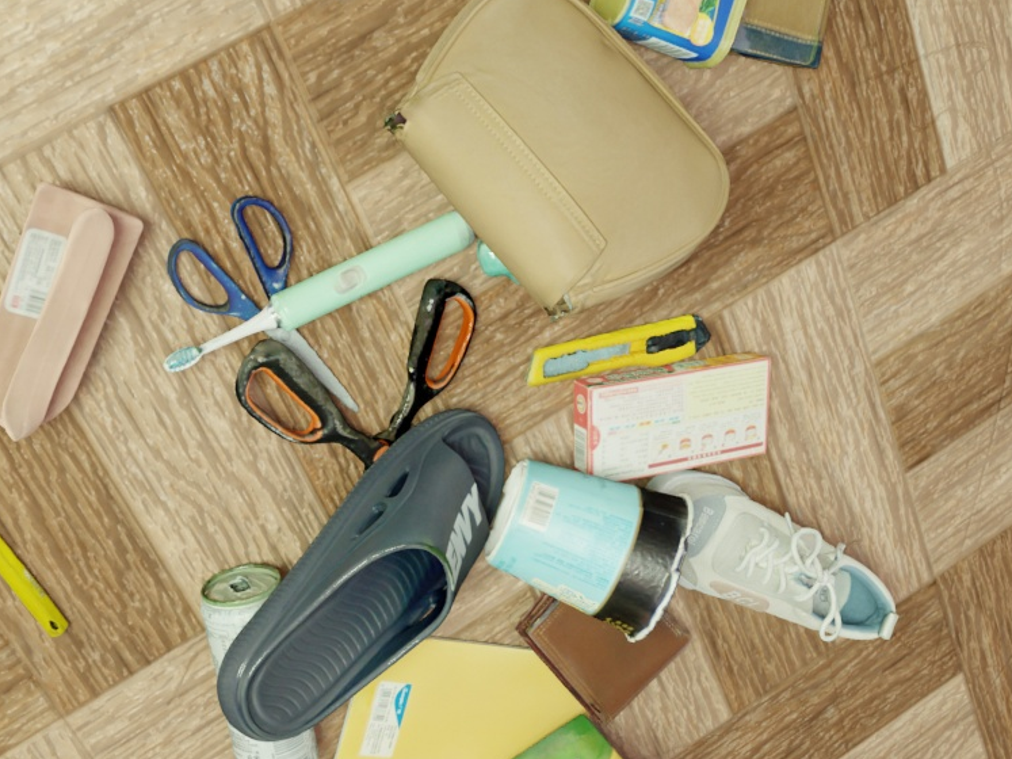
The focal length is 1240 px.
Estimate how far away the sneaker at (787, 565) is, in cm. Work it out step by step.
Edge pixels: (649, 488), (875, 574)
True size across the view ≈ 18.7 cm
Size in the image = √((875 − 649)² + (574 − 488)²) = 242 px
Depth = focal length × true size / size in the image = 1240 × 18.7 / 242 = 95.8 cm
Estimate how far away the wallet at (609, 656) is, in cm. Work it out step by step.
Edge pixels: (541, 595), (639, 694)
True size across the view ≈ 10.6 cm
Size in the image = √((639 − 541)² + (694 − 595)²) = 139 px
Depth = focal length × true size / size in the image = 1240 × 10.6 / 139 = 94.6 cm
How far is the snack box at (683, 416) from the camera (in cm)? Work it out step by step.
Edge pixels: (574, 434), (769, 403)
True size across the view ≈ 14.7 cm
Size in the image = √((769 − 574)² + (434 − 403)²) = 197 px
Depth = focal length × true size / size in the image = 1240 × 14.7 / 197 = 92.5 cm
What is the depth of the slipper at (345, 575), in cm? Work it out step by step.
Edge pixels: (495, 428), (254, 738)
True size across the view ≈ 25.7 cm
Size in the image = √((495 − 254)² + (738 − 428)²) = 393 px
Depth = focal length × true size / size in the image = 1240 × 25.7 / 393 = 81.1 cm
